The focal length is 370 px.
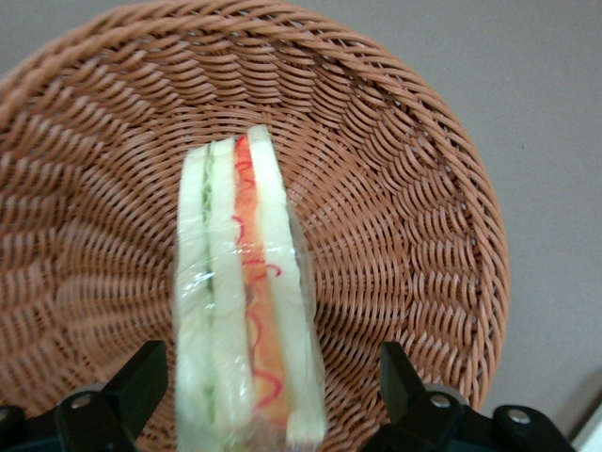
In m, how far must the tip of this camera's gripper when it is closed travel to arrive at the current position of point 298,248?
0.05

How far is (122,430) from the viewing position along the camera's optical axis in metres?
0.09

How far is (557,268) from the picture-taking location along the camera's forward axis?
0.817 feet

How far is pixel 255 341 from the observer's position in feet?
0.41

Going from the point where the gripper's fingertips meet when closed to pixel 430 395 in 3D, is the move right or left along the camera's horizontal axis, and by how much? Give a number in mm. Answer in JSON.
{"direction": "right", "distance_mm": 50}

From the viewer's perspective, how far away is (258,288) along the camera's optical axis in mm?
137

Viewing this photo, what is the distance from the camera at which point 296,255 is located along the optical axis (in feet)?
0.50

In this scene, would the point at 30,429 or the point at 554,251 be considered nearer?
the point at 30,429

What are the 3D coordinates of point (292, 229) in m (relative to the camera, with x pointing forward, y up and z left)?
(0.161, 0.001, 0.005)

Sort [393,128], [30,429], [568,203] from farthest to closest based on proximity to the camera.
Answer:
[568,203] > [393,128] > [30,429]

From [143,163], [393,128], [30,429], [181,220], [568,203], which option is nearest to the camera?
[30,429]

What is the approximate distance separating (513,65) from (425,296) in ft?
0.52

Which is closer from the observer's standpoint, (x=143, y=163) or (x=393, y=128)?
(x=393, y=128)

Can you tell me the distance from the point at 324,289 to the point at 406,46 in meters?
0.16

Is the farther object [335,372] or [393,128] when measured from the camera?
[335,372]

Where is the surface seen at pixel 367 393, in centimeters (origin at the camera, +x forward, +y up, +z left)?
(23.3, -10.4, -4.1)

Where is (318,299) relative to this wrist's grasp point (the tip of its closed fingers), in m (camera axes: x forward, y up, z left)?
(0.065, 0.009, -0.021)

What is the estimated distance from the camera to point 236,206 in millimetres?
161

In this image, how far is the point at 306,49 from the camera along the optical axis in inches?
6.93

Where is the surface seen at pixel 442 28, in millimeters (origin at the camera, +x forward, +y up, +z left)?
(228, 127, -88)

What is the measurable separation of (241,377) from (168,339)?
0.13 metres

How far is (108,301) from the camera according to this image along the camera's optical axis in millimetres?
224

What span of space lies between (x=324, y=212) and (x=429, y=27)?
5.28 inches

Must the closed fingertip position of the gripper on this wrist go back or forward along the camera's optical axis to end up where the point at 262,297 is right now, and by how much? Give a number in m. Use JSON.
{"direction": "back", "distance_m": 0.028}

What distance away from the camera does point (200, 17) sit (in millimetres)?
166

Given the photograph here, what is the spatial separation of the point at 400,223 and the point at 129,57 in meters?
0.17

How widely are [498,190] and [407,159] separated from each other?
0.09m
